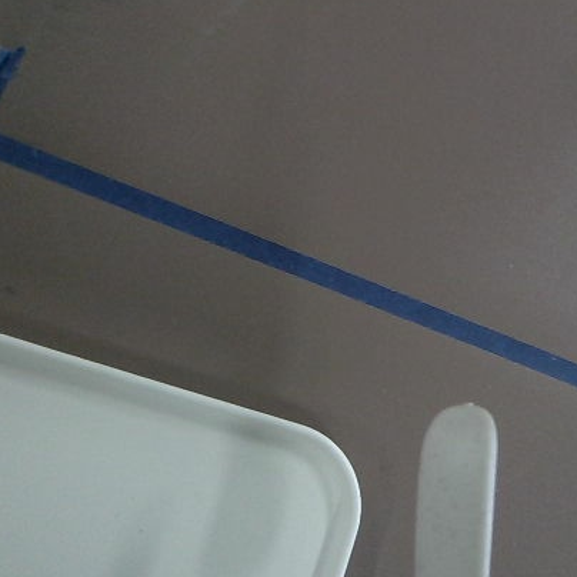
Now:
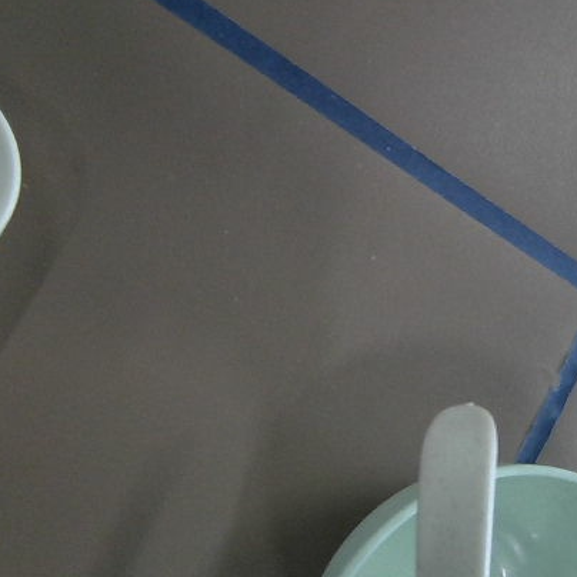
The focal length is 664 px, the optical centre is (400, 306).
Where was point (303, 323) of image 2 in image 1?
[568, 552]
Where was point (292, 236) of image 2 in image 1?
[545, 481]
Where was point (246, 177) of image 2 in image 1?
[502, 442]
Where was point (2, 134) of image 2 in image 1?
[337, 463]
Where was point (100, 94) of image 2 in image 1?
[389, 407]
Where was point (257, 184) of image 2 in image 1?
[512, 446]
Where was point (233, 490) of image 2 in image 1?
out of view
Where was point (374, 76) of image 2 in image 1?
out of view
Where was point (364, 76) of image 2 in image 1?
[573, 335]
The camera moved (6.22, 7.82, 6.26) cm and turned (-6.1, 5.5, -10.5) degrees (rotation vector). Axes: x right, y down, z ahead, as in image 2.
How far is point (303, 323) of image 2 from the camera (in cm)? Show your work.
Same point in image 1: (568, 552)
Lens distortion: small
With the camera's turn undone = (568, 552) rotated by (6.1, -5.5, 10.5) degrees = (459, 491)
Shift in y = 491 − 323 = 168 px
Pixels from centre = 491 − 306 = 185 px
Depth = (focal length × move down − pixels from centre × move ahead) / shift = (664 × 7.82 − 185 × 6.26) / 168 = (5192.48 − 1158.1) / 168 = 4034.38 / 168 = 24.0 cm
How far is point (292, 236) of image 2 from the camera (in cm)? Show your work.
Same point in image 1: (545, 481)
Lens distortion: small
With the camera's turn undone = (545, 481) rotated by (6.1, -5.5, 10.5) degrees = (451, 422)
Shift in y = 422 − 236 = 186 px
Pixels from centre = 422 − 306 = 116 px
Depth = (focal length × move down − pixels from centre × move ahead) / shift = (664 × 7.82 − 116 × 6.26) / 186 = (5192.48 − 726.16) / 186 = 4466.32 / 186 = 24.0 cm
